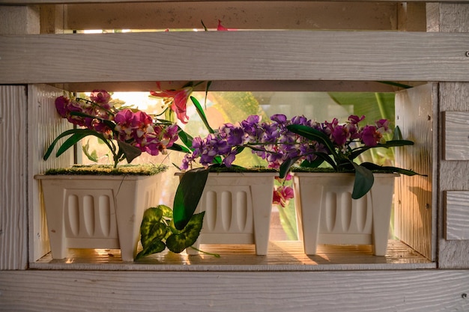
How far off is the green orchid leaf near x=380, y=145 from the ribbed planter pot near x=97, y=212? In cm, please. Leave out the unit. 44.1
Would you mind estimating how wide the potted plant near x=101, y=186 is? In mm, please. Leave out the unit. 219
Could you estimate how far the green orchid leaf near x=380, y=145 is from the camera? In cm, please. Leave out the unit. 103.1
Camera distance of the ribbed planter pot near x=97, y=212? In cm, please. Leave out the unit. 100.1
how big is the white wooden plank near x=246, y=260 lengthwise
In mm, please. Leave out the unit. 601
